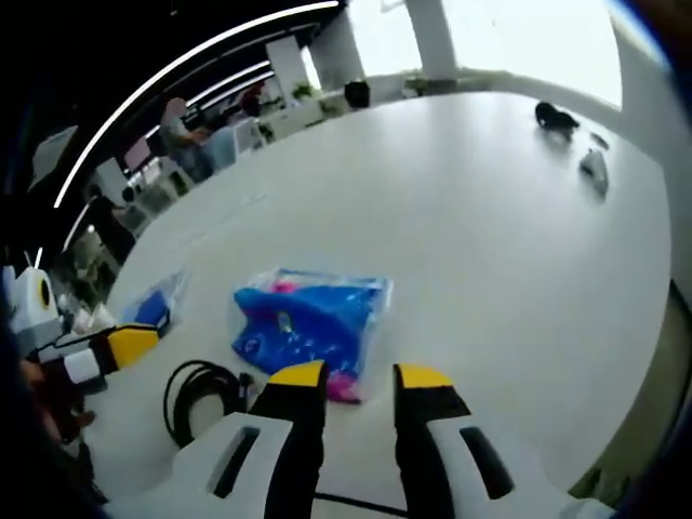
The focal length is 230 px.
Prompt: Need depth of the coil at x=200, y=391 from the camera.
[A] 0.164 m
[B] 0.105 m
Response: A

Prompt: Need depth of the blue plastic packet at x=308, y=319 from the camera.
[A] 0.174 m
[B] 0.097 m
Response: A

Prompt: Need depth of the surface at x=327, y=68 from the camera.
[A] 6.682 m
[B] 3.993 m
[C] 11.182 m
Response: B

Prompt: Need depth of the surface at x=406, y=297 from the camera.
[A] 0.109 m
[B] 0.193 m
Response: B

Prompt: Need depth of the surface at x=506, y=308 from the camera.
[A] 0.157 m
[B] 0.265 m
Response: A

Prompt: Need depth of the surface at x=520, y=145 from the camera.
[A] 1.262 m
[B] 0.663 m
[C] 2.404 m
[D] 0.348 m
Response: D

